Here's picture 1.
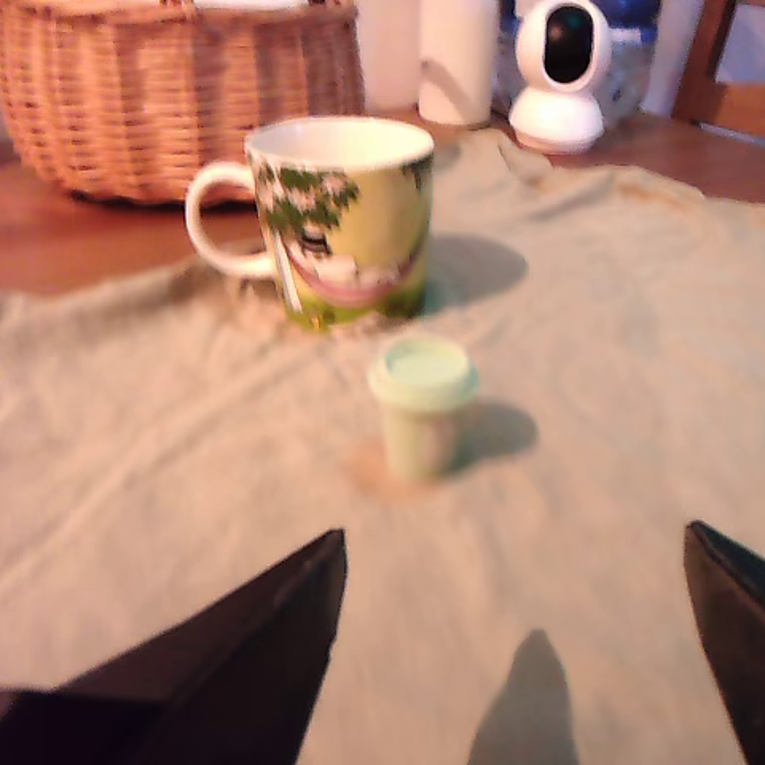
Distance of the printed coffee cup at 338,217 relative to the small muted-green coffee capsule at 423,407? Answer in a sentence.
The 3D distance between the small muted-green coffee capsule at 423,407 and the printed coffee cup at 338,217 comes to 113 mm.

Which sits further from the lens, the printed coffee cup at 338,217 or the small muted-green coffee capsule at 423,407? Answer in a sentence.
Measured from the camera, the farther of the small muted-green coffee capsule at 423,407 and the printed coffee cup at 338,217 is the printed coffee cup.

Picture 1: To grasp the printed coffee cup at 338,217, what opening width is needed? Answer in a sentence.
Width-wise, the printed coffee cup at 338,217 comes in at 106 mm.

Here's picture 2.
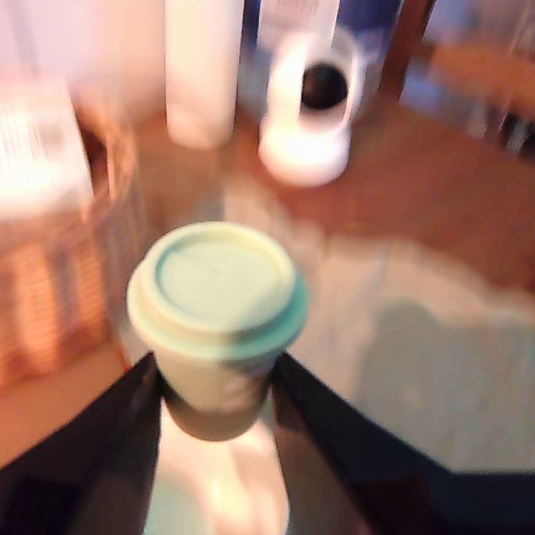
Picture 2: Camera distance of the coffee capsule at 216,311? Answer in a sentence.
Measured from the camera, the coffee capsule at 216,311 is 101 mm away.

